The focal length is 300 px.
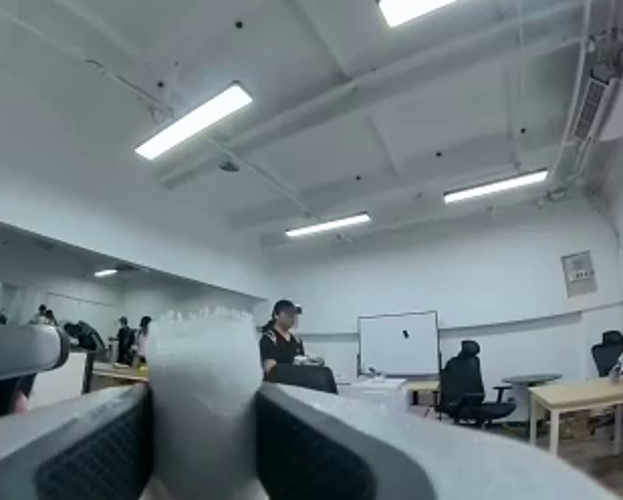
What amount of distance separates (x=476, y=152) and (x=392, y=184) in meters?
1.177

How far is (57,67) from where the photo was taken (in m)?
2.038

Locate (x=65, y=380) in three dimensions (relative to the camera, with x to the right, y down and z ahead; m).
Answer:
(-2.447, 1.447, 2.332)

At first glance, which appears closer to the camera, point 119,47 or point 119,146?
point 119,47

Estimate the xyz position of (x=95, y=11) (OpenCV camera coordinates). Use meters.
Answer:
(-1.687, -2.141, 1.742)

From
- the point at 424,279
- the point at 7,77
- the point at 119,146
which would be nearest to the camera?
the point at 7,77

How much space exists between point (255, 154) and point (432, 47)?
7.779ft

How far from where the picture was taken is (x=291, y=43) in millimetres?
2508

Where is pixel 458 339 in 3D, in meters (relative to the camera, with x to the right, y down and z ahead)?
(2.201, 1.284, 4.534)

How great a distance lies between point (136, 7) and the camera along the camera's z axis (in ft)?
6.051

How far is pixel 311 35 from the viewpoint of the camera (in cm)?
245.7

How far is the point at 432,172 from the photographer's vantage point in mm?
4114

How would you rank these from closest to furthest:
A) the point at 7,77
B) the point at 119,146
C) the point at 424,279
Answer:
the point at 7,77 → the point at 119,146 → the point at 424,279

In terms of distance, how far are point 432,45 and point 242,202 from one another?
3501 millimetres

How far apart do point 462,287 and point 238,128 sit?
3.897 meters

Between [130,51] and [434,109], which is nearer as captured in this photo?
[130,51]

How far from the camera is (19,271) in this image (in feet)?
14.265

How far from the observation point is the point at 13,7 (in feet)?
4.418

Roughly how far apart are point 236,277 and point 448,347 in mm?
3516

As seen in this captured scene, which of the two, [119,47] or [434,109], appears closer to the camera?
[119,47]

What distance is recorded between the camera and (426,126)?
3550 mm

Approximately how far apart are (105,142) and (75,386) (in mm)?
3039

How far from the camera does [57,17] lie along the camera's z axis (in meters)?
1.639
